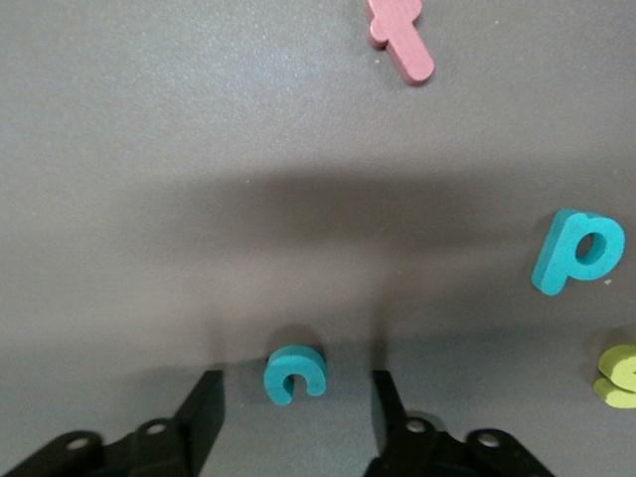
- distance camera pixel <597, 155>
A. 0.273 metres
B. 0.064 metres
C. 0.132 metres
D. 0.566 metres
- C. 0.132 metres
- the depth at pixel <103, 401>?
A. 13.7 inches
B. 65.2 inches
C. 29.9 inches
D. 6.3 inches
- D. 6.3 inches
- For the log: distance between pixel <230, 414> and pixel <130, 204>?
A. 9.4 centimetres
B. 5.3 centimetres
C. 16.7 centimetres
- A. 9.4 centimetres
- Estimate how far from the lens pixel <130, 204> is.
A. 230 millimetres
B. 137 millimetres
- B. 137 millimetres
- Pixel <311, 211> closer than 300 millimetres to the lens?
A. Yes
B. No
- A. Yes
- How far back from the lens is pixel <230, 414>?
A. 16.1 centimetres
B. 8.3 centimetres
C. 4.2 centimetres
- A. 16.1 centimetres
